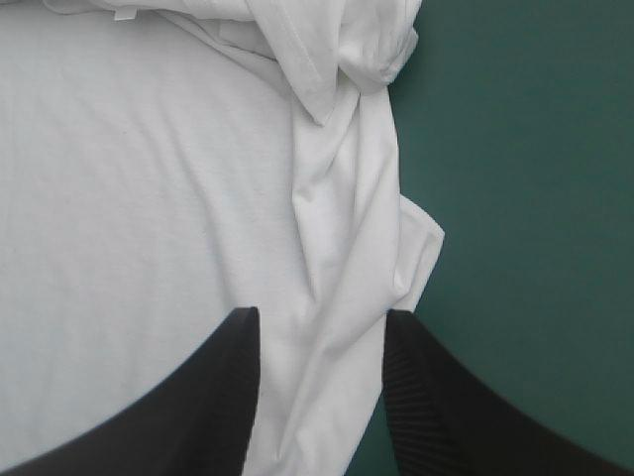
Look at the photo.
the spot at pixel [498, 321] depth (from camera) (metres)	0.32
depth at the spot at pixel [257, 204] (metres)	0.35
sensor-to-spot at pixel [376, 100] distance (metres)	0.35
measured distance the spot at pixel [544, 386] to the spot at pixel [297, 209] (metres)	0.20
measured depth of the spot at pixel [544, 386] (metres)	0.31
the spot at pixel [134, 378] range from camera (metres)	0.34
